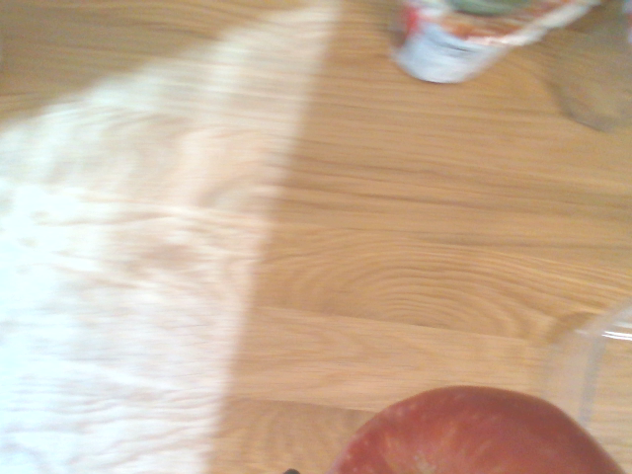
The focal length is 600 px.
### is point (593, 205) closer than 80 cm to the camera
Answer in JSON.
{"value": true}

### Work out how far point (379, 338) is from the camera's viewpoint. Answer in centimeters. Answer in JSON.
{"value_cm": 33.5}

### How far does point (162, 196) lie from the point of view of this shot? Answer in centimeters. Answer in JSON.
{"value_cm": 33.7}

### Determine whether point (387, 64) is positioned at a distance of less than 20 cm from the camera. Answer in JSON.
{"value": false}

### How far is point (133, 118) from me, looking through this camera? Answer in centimeters. Answer in JSON.
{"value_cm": 34.2}

### i need the depth for point (576, 249)
Answer in centimeters. Answer in JSON.
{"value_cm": 35.0}

